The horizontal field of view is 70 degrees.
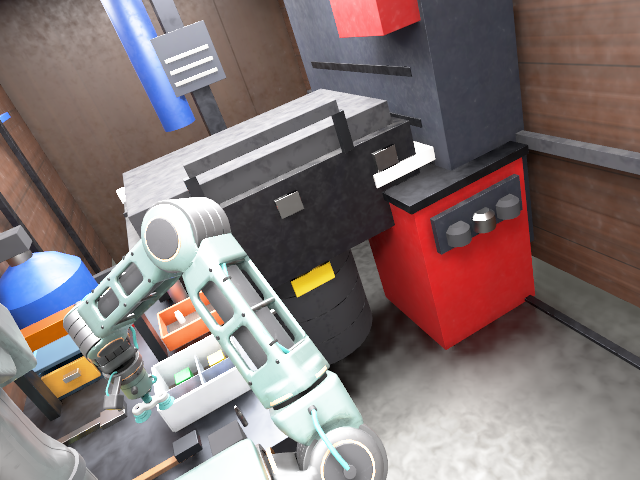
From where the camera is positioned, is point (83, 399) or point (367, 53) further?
point (367, 53)

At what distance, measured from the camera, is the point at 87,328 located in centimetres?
70.7

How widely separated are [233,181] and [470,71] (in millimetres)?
1015

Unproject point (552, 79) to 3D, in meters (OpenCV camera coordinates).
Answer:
(0.902, -0.623, 1.777)

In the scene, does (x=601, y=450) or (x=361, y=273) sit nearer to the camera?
(x=601, y=450)

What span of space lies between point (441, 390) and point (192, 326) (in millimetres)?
1158

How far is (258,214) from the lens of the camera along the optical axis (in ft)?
5.79

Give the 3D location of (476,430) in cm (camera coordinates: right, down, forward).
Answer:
(61.7, 75.0, 180.5)

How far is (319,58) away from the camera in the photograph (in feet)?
8.57

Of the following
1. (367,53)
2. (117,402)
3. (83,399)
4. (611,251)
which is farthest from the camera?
(367,53)

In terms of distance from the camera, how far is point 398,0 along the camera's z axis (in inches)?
62.72

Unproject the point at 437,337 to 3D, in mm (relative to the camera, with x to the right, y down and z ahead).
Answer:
(568, 471, 2214)

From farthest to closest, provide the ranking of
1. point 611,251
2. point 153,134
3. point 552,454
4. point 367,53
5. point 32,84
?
point 153,134, point 32,84, point 367,53, point 611,251, point 552,454

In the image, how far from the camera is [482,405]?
1.89m

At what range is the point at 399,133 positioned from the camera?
1.89 metres

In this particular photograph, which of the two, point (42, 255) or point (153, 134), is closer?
point (42, 255)

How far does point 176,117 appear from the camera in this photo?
8.086 ft

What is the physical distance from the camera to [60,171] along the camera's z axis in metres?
3.71

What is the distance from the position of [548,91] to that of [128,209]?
169.1 cm

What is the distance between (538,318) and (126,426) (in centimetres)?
183.4

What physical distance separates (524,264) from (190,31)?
2037 mm

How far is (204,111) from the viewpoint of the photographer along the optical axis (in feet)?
8.36

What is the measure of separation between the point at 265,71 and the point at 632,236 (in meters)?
3.21
